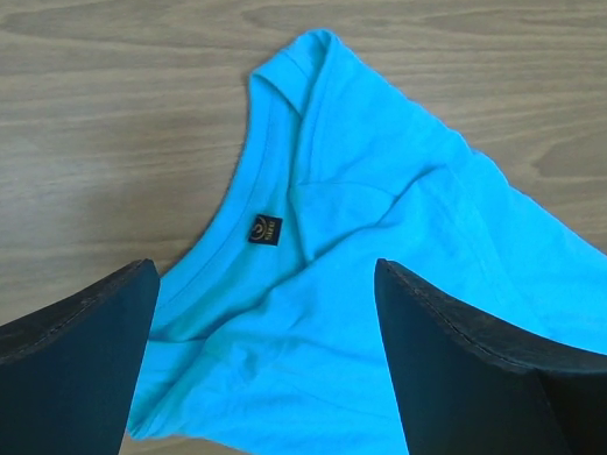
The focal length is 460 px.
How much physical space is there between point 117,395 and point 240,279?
13.9 cm

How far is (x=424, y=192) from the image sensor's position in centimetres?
28.1

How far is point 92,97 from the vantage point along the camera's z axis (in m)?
0.223

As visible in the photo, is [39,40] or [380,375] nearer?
[39,40]

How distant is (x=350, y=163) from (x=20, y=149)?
0.564 ft

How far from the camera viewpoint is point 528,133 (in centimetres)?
31.6

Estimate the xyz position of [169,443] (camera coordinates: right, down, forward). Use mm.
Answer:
(-76, 123, 257)

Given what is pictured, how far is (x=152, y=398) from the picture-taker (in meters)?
0.239

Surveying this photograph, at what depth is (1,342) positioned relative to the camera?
8.0 centimetres

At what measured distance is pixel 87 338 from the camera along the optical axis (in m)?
0.097

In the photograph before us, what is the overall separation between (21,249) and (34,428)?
0.570 feet

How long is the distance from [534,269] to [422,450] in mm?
255

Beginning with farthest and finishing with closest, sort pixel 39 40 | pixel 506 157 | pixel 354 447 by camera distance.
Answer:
pixel 506 157
pixel 354 447
pixel 39 40

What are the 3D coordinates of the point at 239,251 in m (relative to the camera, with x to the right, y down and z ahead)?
(-0.035, 0.013, 0.251)

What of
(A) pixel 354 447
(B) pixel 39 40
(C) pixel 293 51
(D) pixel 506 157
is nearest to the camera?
(B) pixel 39 40

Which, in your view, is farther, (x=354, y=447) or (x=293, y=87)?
(x=354, y=447)

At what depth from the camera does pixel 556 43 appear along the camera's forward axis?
0.316 meters

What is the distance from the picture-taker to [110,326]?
0.360ft

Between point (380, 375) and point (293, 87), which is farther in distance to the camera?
point (380, 375)

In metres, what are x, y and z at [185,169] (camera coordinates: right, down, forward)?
(-0.063, -0.031, 0.242)

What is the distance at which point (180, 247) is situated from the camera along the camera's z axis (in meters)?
0.246

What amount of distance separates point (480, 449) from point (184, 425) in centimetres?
20.2

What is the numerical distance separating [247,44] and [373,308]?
0.170 meters
